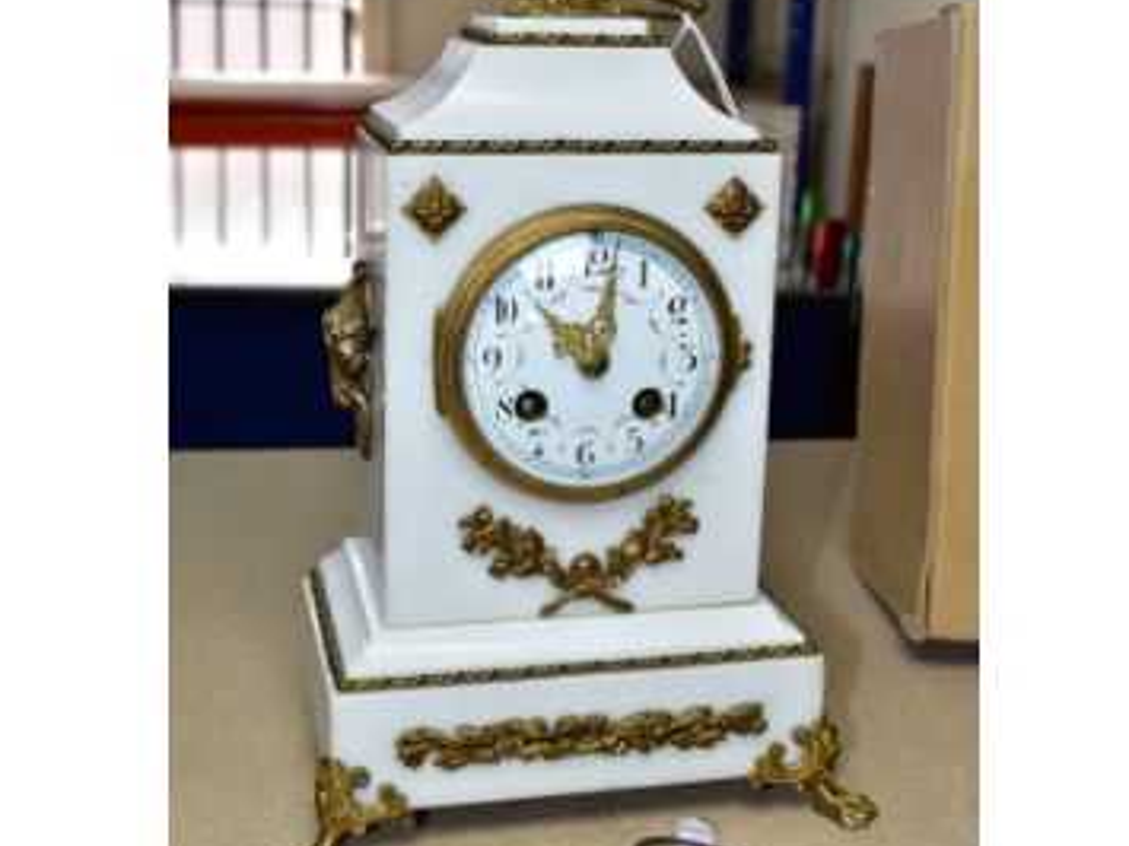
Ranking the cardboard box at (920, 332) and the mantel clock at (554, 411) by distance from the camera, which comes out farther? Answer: The cardboard box.
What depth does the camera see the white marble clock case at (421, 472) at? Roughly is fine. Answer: 93 cm.
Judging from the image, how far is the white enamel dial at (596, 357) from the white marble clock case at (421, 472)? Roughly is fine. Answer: 7 cm.
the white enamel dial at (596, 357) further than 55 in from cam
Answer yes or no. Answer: No.
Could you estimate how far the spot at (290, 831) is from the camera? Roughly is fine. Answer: 93 cm.
